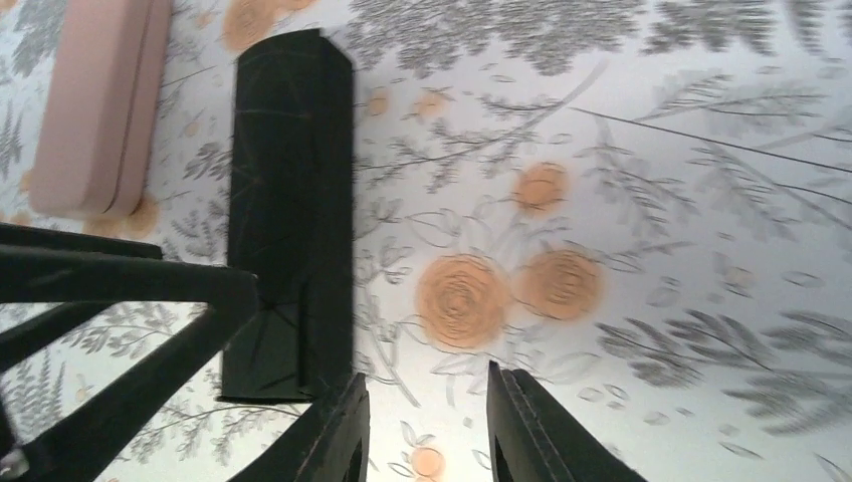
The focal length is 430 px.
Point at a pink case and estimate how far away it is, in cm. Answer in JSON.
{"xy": [92, 153], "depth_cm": 24.9}
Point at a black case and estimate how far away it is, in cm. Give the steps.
Location: (288, 355)
Edge pixels: (285, 400), (302, 31)
Apparent span = sqrt((302 - 285)^2 + (400 - 31)^2) = 369 px
Real span ≈ 16.0 cm
Distance from the camera = focal length * real span / apparent span = 430 * 16.0 / 369 = 18.6 cm
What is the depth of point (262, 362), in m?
0.17
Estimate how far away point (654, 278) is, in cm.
15.0
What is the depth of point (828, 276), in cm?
13.1
